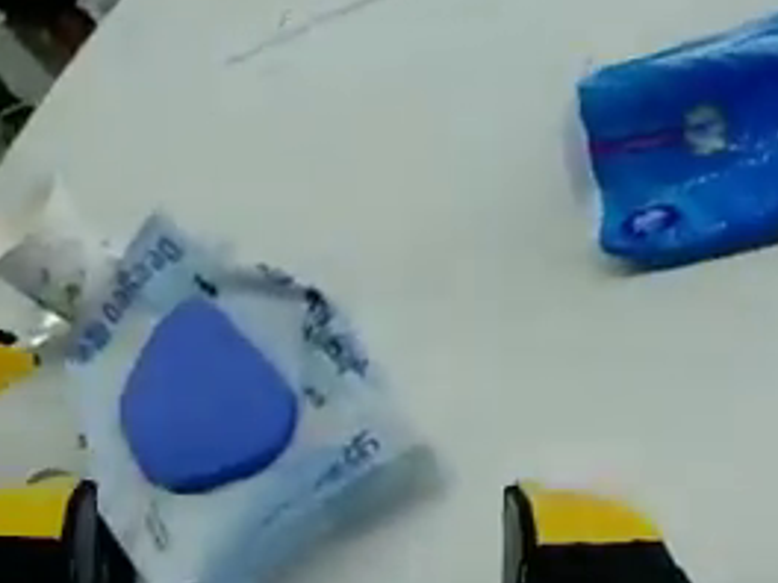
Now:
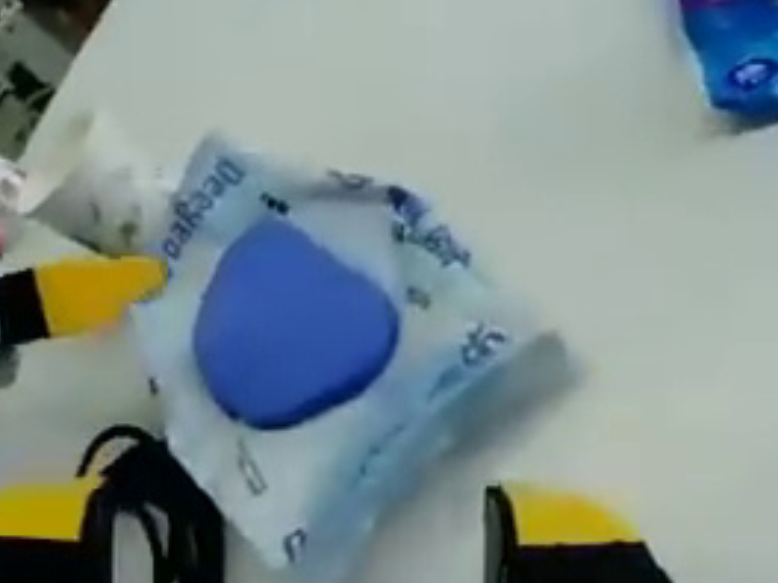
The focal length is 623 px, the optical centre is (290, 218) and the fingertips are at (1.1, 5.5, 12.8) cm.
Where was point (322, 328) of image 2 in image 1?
[231, 408]
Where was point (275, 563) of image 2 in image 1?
out of view
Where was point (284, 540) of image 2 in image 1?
out of view
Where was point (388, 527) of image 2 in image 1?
out of view
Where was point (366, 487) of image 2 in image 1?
[255, 555]
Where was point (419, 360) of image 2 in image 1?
[310, 452]
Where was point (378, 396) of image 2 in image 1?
[273, 477]
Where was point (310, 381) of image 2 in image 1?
[216, 455]
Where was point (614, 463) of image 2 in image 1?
[464, 564]
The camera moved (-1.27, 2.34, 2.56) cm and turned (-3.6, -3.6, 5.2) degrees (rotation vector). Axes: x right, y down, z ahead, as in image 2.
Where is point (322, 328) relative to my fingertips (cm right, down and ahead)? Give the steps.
Same point in image 1: (231, 408)
Lens distortion: too large to triangulate
Depth ~ 21.7 cm
Right of the camera = (x - centre x) * depth / focal length = (322 - 290) * 21.7 / 623 = 1.1 cm
Down from the camera = (y - centre y) * depth / focal length = (328 - 218) * 21.7 / 623 = 3.8 cm
Offset = (right, down, depth) - fingertips = (1.1, 3.8, 21.7) - (1.1, 5.5, 12.8) = (0.0, -1.7, 8.9) cm
Between the fingers? no
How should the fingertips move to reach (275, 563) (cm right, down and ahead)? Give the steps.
Same point in image 1: out of view, so can't triangulate
Depth ~ 16.1 cm
Right of the camera ~ -0.4 cm
Down from the camera ~ 10.1 cm
Offset = (right, down, depth) - fingertips = (-0.4, 10.1, 16.1) - (1.1, 5.5, 12.8) = (-1.5, 4.6, 3.3) cm
Between the fingers? no
